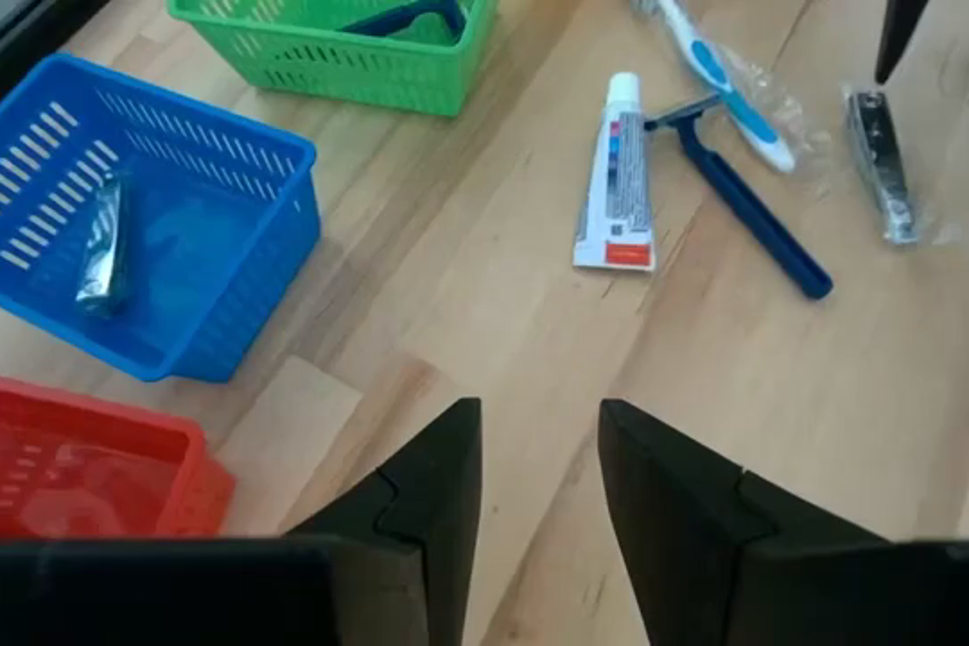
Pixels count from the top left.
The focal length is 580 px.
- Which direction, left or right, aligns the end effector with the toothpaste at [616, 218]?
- I'd say right.
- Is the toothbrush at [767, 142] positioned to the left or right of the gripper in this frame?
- For the toothbrush at [767, 142], it's right.
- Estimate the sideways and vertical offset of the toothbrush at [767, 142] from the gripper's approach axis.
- Move 0.124 meters to the right and 0.045 meters up.
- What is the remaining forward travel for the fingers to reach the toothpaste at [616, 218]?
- 0.174 meters more.
